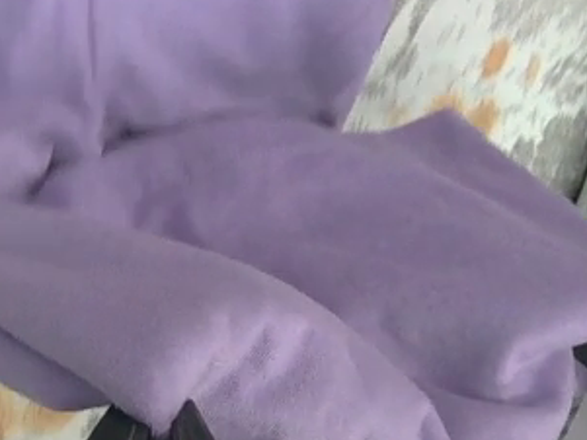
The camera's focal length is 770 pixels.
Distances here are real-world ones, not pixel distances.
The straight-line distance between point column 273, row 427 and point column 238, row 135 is 6 inches.
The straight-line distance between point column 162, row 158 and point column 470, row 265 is 4 inches.
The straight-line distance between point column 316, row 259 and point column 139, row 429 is 5 inches.
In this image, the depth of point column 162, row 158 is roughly 11 inches.
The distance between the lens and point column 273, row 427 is 6 inches.
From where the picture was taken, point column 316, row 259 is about 10 inches away.
